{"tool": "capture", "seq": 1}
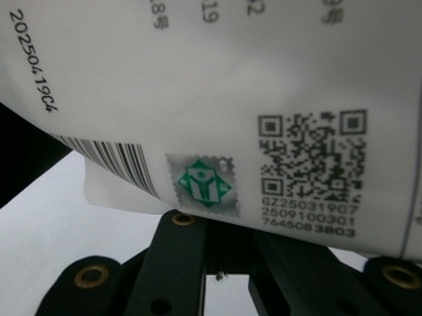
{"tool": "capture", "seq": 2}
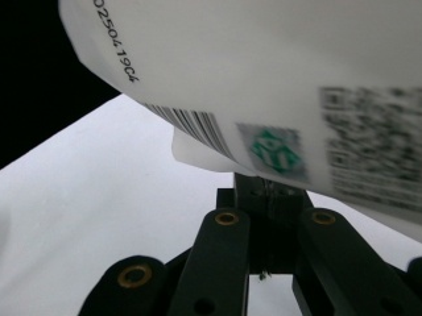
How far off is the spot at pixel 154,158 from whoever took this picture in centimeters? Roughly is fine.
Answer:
Approximately 27 centimetres.
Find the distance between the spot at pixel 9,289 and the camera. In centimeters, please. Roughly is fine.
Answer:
Approximately 22 centimetres.
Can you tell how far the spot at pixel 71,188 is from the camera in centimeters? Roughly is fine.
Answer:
Approximately 28 centimetres.
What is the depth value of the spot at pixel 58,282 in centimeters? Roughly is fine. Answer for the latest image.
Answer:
Approximately 21 centimetres.
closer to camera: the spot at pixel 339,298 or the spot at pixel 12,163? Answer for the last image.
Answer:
The spot at pixel 339,298.
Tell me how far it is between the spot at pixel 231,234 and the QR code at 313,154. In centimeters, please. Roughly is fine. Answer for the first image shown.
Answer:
Approximately 3 centimetres.
